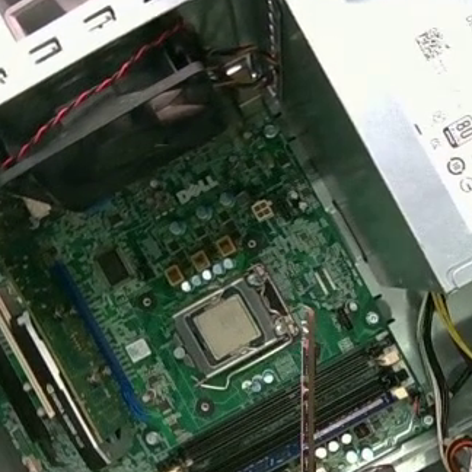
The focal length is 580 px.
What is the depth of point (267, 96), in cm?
36.0
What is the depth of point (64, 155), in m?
0.229
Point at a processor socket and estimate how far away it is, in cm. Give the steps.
Position in the image: (242, 321)
Edges: (187, 351), (281, 299)
Span in pixels = √((281 − 187)² + (351 − 299)²) = 107 px
Actual span ≈ 6.7 cm
Distance = focal length × actual span ÷ span in pixels = 580 × 6.7 ÷ 107 = 36.3 cm
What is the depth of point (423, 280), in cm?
24.3
